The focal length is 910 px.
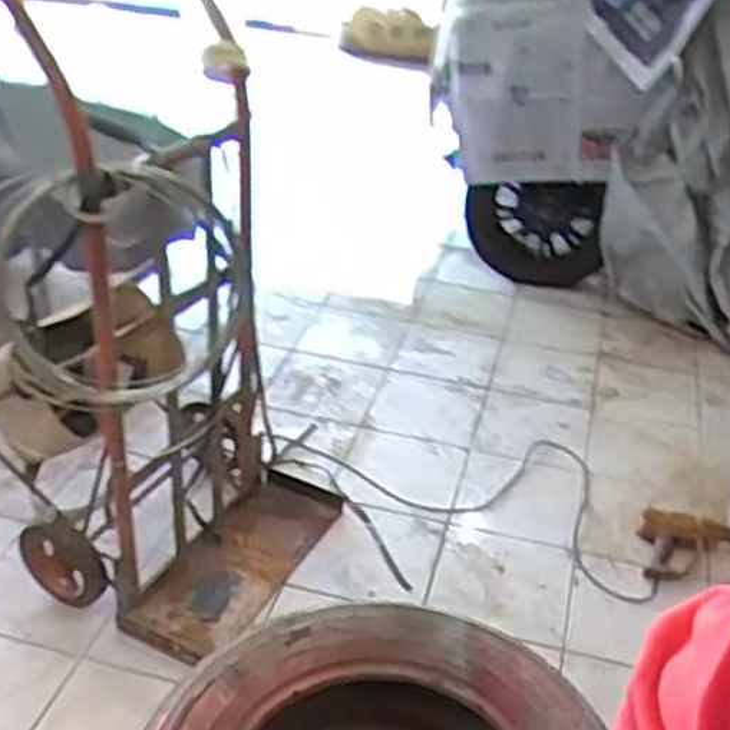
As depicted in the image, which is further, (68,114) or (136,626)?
(136,626)

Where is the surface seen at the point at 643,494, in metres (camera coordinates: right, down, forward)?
(0.699, 0.325, 2.261)

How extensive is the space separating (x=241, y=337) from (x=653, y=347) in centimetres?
146.0

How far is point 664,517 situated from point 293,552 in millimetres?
863

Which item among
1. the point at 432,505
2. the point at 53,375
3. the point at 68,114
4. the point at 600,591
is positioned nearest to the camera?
the point at 68,114

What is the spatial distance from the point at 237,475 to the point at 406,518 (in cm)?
40.7

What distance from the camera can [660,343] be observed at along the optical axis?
2.811 m

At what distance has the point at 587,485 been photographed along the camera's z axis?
7.371 feet

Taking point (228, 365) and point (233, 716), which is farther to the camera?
point (228, 365)

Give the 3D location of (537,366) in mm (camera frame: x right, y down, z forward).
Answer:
(528, 5, 2779)

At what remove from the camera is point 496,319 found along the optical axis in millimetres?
2962

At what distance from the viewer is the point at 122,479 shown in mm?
1687

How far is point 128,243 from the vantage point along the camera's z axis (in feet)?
7.435

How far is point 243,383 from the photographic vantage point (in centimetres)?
206.2

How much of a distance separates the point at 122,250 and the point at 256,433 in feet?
1.921

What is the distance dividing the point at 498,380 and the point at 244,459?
0.849m

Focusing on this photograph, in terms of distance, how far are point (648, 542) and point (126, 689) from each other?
115.7 centimetres

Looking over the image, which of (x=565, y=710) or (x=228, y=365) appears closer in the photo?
(x=565, y=710)

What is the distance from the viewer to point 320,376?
2.565m

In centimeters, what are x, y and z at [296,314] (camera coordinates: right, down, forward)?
(-20.7, -15.0, 275.9)

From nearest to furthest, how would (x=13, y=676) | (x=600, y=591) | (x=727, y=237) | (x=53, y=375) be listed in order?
(x=53, y=375)
(x=13, y=676)
(x=600, y=591)
(x=727, y=237)

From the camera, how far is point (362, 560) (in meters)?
1.935

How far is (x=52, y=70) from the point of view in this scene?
126.7cm
